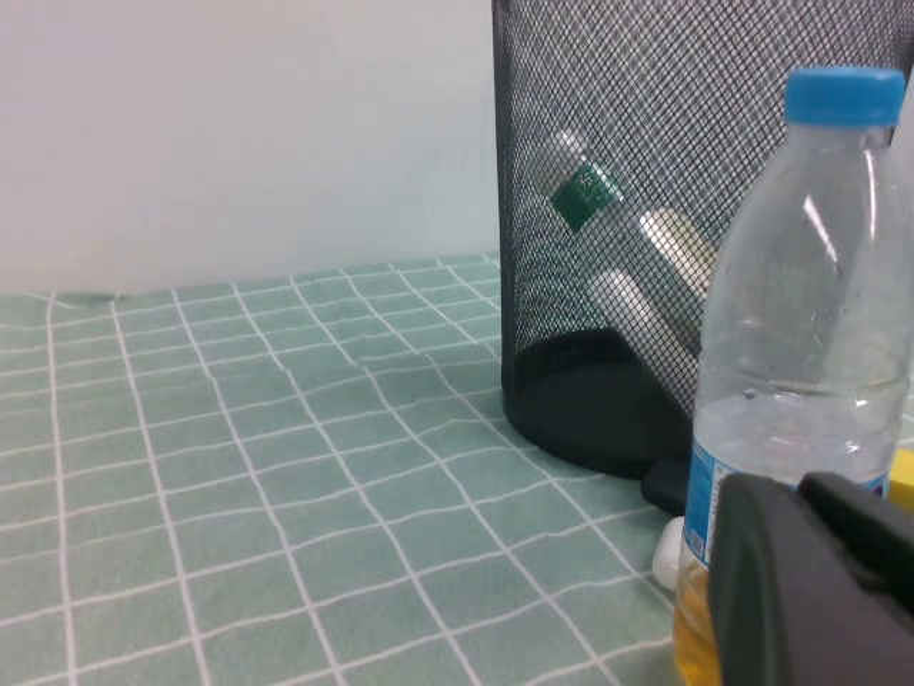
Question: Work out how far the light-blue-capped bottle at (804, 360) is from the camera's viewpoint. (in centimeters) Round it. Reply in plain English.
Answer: From the viewpoint of this photo, the light-blue-capped bottle at (804, 360) is 26 centimeters away.

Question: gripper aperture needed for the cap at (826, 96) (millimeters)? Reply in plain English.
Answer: The estimated width of the cap at (826, 96) is 17 millimeters.

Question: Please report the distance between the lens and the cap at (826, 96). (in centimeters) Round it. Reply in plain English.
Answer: From where the picture was taken, the cap at (826, 96) is about 24 centimeters away.

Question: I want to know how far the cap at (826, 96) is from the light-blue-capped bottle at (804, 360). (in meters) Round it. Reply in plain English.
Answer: The cap at (826, 96) and the light-blue-capped bottle at (804, 360) sit about 0.07 meters from each other.

